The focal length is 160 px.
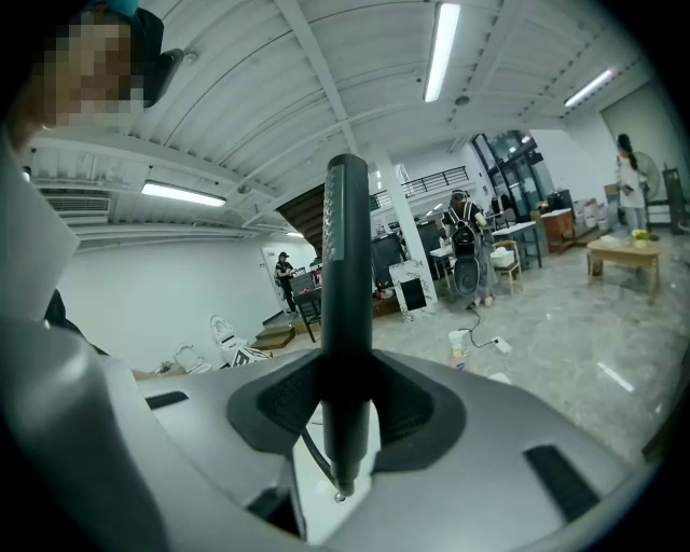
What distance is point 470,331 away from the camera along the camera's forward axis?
1409 millimetres

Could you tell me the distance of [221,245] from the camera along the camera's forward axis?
3.10 m

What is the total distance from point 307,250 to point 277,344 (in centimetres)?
428.6

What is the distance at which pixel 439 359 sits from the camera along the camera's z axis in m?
1.27

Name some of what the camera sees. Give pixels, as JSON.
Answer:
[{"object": "handle", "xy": [348, 270]}]

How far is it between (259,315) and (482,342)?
164.29 inches

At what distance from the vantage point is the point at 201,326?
7.208 feet

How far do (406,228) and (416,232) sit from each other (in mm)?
163

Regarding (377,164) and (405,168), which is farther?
(405,168)

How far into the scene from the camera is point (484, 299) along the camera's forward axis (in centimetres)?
171.5

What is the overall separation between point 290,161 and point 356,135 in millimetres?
1068

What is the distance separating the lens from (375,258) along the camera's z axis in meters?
2.83

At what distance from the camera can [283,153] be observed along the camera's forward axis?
1651mm

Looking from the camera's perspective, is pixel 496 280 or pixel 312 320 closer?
pixel 496 280

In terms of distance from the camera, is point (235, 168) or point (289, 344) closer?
point (235, 168)

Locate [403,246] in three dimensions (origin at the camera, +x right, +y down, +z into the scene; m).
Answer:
(1.047, -0.496, 2.880)

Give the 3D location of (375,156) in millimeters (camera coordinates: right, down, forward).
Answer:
(474, -1909, 2316)

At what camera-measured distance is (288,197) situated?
284.3 centimetres
